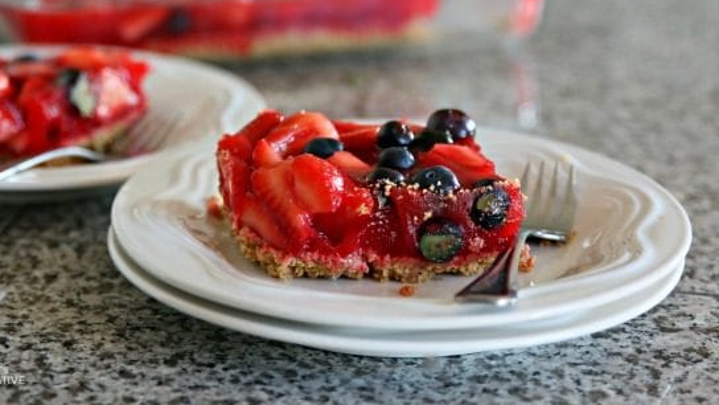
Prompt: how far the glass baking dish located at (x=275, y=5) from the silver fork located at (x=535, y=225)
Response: About 13 in, straight-line.

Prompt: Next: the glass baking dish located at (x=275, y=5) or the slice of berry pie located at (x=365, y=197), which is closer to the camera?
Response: the slice of berry pie

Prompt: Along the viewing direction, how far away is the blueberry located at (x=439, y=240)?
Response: Approximately 23 in.

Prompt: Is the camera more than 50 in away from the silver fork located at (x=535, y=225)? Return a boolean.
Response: false

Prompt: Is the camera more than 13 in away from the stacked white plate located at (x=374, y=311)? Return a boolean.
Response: true

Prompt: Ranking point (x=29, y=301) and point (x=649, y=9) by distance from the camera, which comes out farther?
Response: Point (x=649, y=9), I'd say.

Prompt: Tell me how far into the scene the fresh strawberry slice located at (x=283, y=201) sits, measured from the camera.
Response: Its depth is about 23 in.

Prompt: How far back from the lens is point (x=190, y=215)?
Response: The depth is 24 in.

